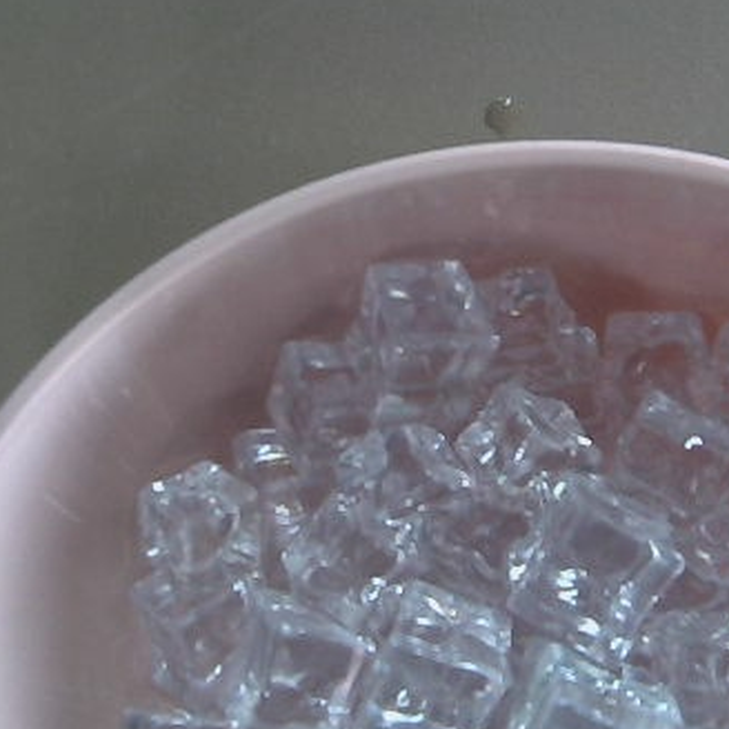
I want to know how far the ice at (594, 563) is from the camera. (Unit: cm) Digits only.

19.6

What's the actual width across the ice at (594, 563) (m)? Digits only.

0.026

